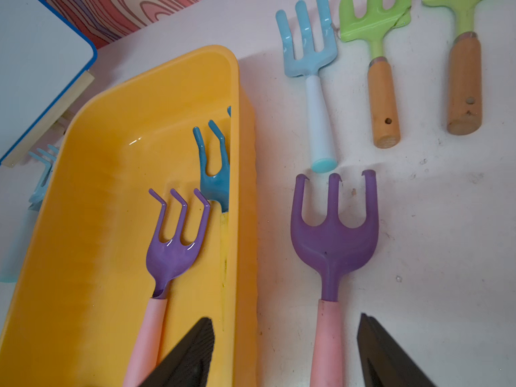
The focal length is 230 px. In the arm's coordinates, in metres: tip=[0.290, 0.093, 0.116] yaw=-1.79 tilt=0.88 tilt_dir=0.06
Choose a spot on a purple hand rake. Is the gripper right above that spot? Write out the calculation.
Purple hand rake: pixel (331, 244)
Where the gripper would land: (327, 315)
Offset right in the image ~ 0.007 m
Offset up in the image ~ 0.049 m
Image right, in the arm's axes = (cos(yaw), sin(yaw)) = (cos(-1.79), sin(-1.79)) = (-0.217, -0.976)
Image up, in the arm's axes = (-sin(yaw), cos(yaw)) = (0.976, -0.217)
Move = offset right * image right + offset up * image up = 0.007 * (-0.217, -0.976) + 0.049 * (0.976, -0.217) = (0.046, -0.017) m
Target = tip + move = (0.290, 0.093) + (0.046, -0.017) = (0.336, 0.076) m
Length of the move = sqrt(0.046**2 + (-0.017)**2) = 0.049 m
Lined up (within 0.02 m)? 0.049 >= 0.02, so no
